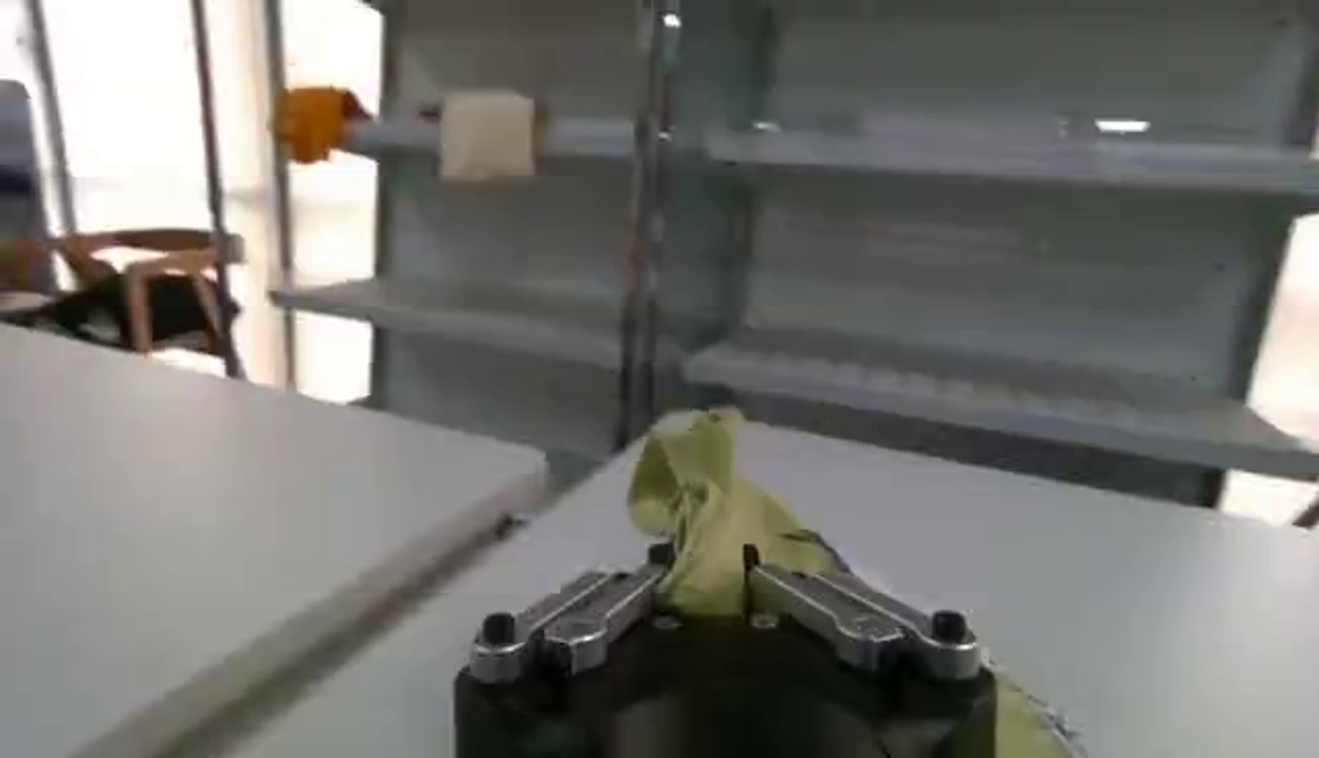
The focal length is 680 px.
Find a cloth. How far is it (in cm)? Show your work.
Location: (487, 124)
Edges: (487, 91), (487, 178)
Apparent size = 178 - 91 = 87 px
Physical size ≈ 14.6 cm
Depth = focal length * physical size / apparent size = 680 * 14.6 / 87 = 114.1 cm
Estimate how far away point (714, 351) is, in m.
1.229
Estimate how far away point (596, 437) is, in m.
1.627
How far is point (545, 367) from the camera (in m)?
1.628
